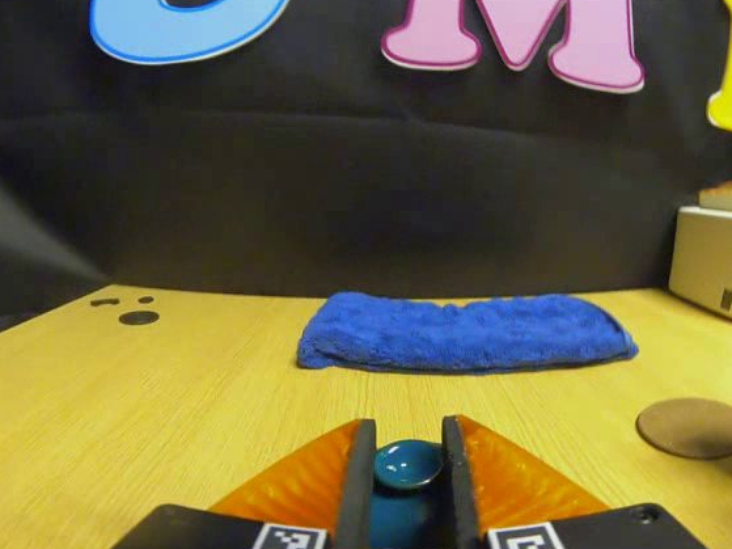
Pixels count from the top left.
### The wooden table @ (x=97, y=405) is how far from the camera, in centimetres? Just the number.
27.2

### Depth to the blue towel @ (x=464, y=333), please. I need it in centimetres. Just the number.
39.8

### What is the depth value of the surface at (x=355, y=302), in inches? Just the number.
20.3

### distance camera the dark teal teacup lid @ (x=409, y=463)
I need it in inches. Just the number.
4.9

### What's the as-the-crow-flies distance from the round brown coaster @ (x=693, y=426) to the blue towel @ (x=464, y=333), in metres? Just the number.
0.236

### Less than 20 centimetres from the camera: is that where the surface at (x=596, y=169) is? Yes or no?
No.

